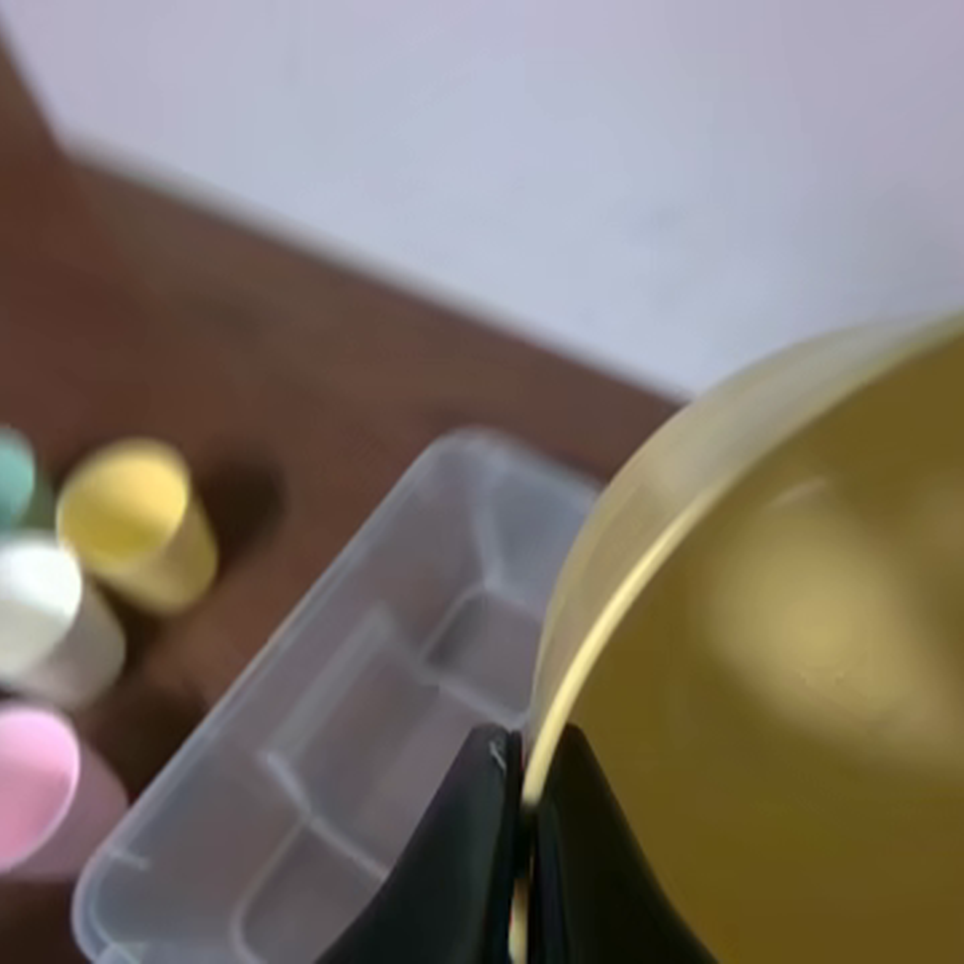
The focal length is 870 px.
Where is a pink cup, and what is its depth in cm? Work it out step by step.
Position in the image: (22, 799)
Edge pixels: (22, 702), (22, 876)
Apparent size = 876 - 702 = 174 px
Actual size ~ 8.1 cm
Depth = focal length * actual size / apparent size = 870 * 8.1 / 174 = 40.5 cm
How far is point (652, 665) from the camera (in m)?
0.136
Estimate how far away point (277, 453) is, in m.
0.609
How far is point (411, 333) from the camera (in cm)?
66.4
